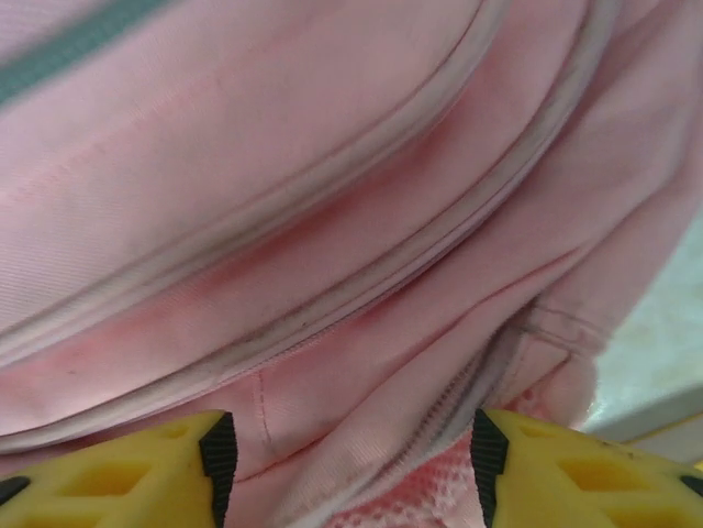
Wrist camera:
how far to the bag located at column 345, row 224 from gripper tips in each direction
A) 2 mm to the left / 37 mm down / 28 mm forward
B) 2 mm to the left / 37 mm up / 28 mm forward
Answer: B
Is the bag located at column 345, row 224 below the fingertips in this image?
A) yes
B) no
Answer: B
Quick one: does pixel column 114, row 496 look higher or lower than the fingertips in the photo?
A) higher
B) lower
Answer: B
